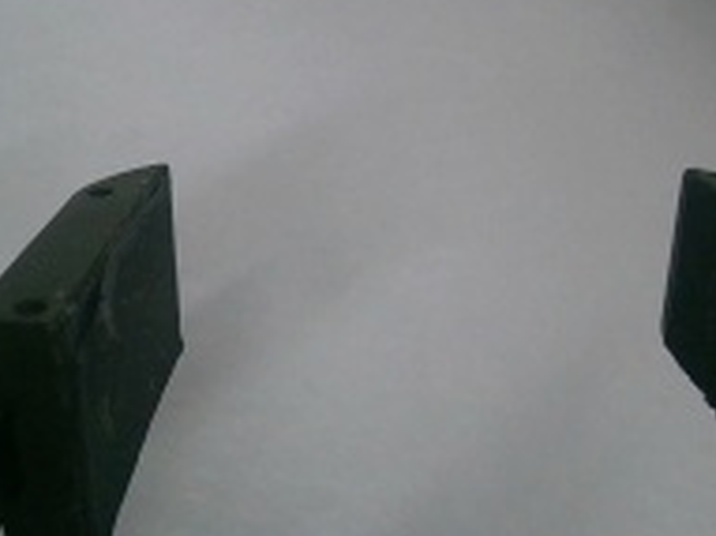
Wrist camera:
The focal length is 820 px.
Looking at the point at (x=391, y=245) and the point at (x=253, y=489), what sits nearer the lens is the point at (x=253, y=489).
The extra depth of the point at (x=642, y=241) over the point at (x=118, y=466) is one hundred eleven millimetres.
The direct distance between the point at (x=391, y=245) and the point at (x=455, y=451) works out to forty-one millimetres.
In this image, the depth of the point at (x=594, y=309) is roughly one hundred seventy-eight millimetres.
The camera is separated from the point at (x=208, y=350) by one hundred forty millimetres.
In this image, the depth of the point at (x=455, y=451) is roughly one hundred fifty-three millimetres.
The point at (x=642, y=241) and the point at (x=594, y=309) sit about twenty-five millimetres from each other.
